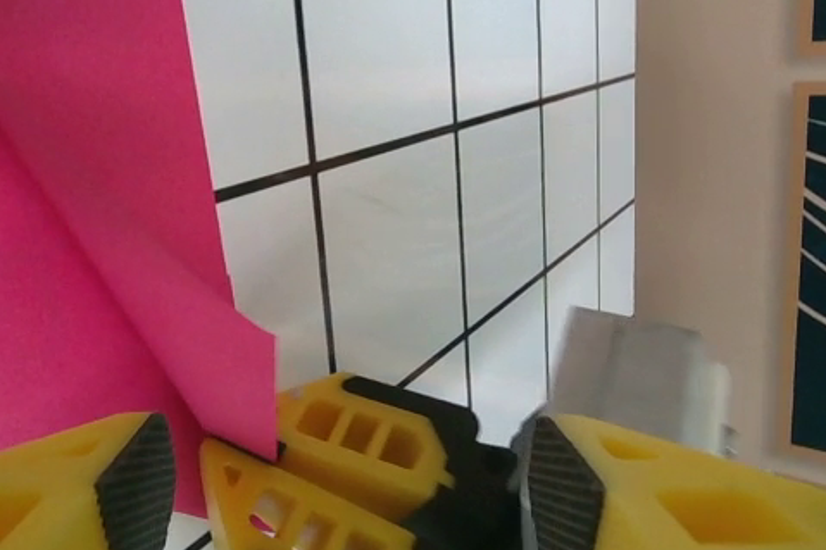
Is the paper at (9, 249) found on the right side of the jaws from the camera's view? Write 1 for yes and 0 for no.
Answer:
0
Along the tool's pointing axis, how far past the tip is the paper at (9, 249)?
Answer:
6.0 cm
